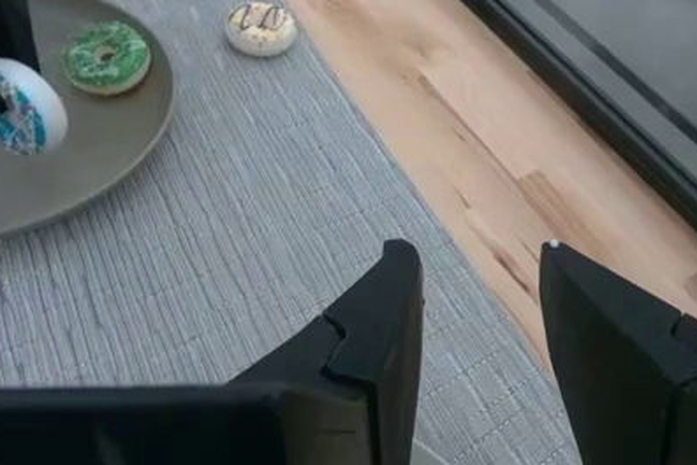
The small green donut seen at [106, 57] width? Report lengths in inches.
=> 1.9 in
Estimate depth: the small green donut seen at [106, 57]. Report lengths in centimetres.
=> 34.6 cm
